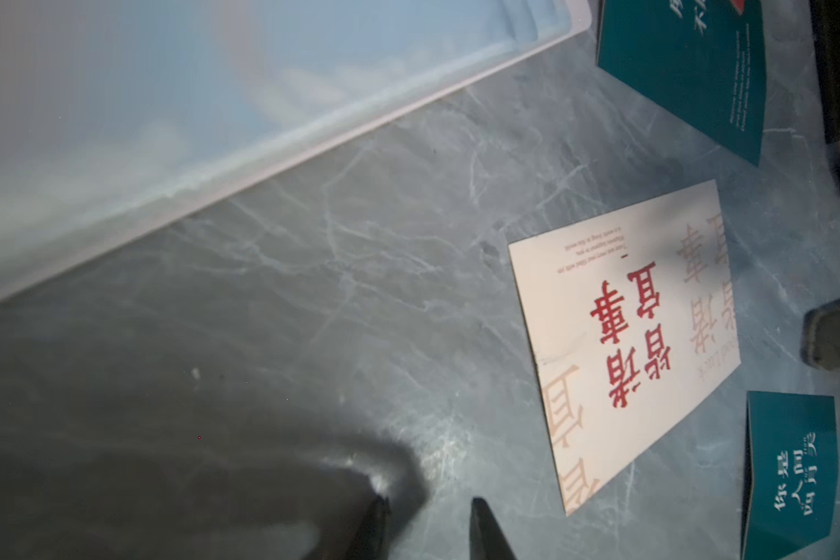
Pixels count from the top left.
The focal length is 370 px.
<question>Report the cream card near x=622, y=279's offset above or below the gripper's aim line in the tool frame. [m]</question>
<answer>up 0.030 m</answer>
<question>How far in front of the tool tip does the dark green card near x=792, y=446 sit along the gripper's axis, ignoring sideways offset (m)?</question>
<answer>0.108 m</answer>
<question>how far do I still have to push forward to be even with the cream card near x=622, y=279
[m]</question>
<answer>0.076 m</answer>
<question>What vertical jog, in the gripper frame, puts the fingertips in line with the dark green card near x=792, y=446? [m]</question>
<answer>down 0.089 m</answer>
